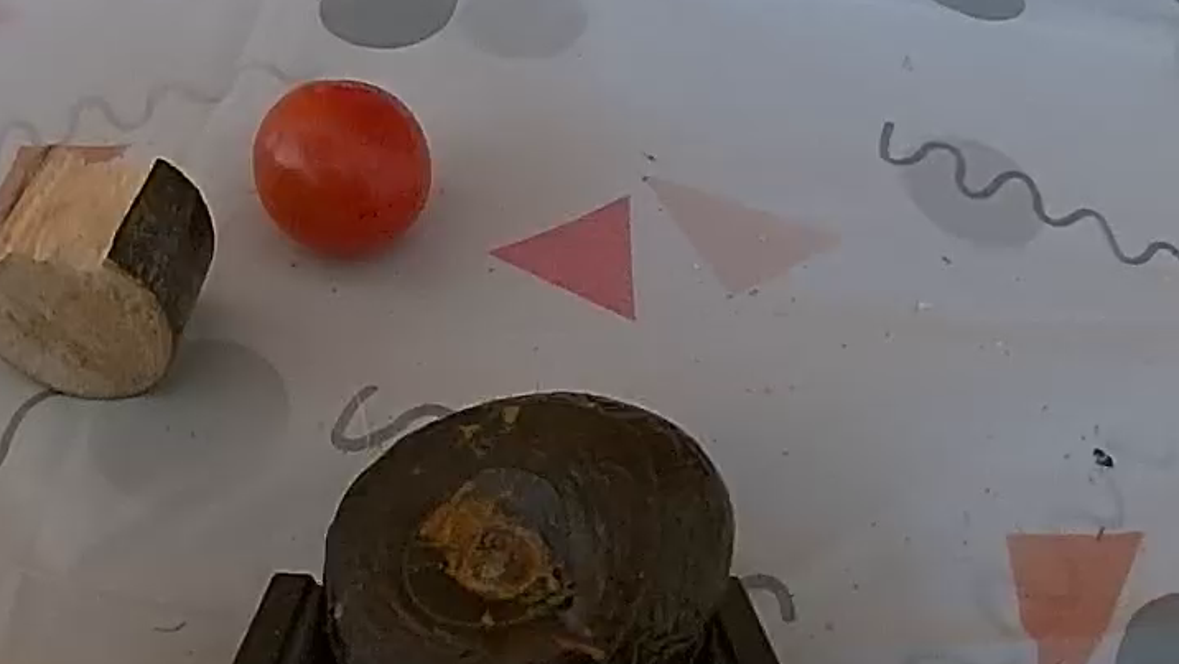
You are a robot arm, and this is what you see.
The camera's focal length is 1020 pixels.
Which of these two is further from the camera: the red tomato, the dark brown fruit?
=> the red tomato
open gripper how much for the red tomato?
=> roughly 0.03 m
